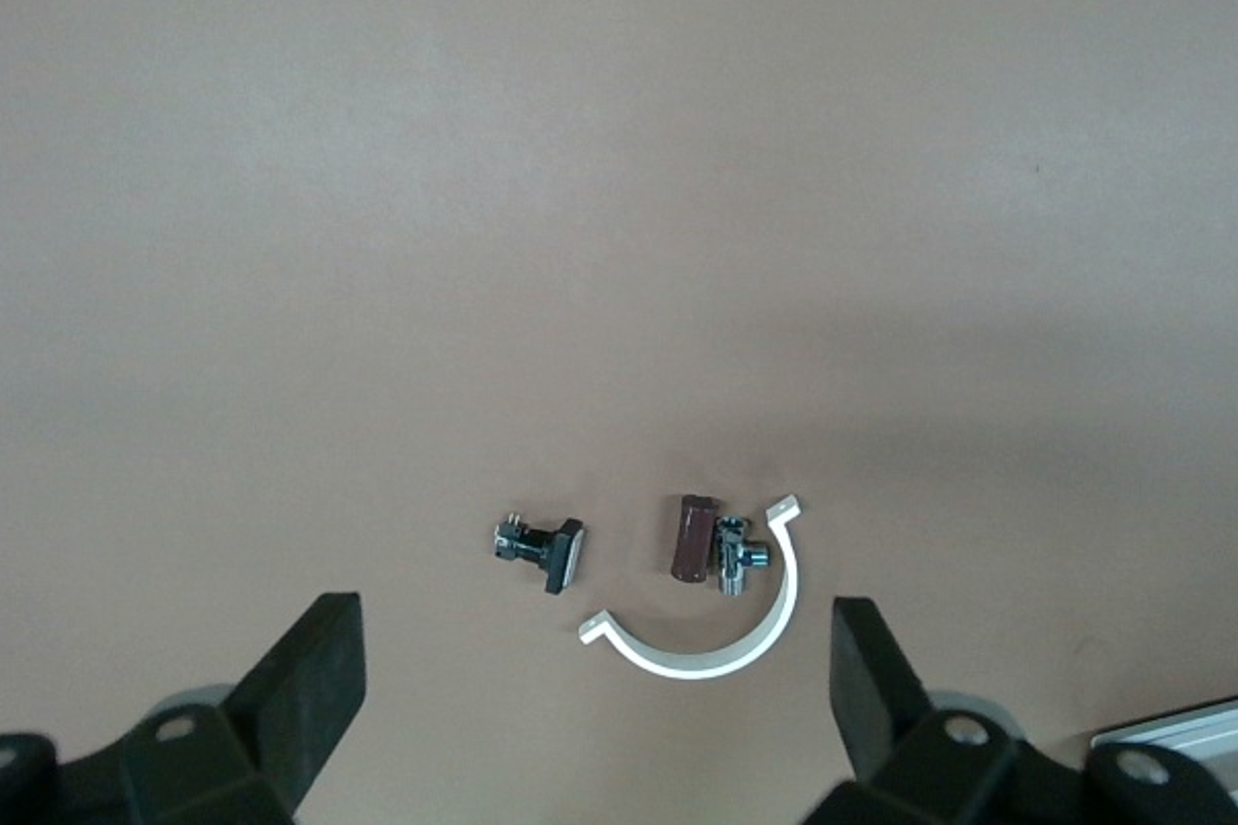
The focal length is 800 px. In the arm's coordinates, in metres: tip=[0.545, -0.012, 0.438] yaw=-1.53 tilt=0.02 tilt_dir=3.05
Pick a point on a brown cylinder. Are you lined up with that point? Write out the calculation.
Brown cylinder: at (697, 522)
Going straight down, the gripper lands at: (636, 358)
Gap right in the image ≈ 0.043 m
Gap up in the image ≈ -0.123 m
Image right, in the arm's axes = (cos(yaw), sin(yaw)) = (cos(-1.53), sin(-1.53)) = (0.041, -0.999)
Image up, in the arm's axes = (-sin(yaw), cos(yaw)) = (0.999, 0.041)
Move = gap right × image right + gap up × image up = 0.043 × (0.041, -0.999) + (-0.123) × (0.999, 0.041) = (-0.121, -0.048) m
Goal = tip + move = (0.545, -0.012) + (-0.121, -0.048) = (0.424, -0.060) m
Length of the move = √((-0.121)² + (-0.048)²) = 0.130 m
Lined up (within 0.02 m)? 0.130 ≥ 0.02, so no
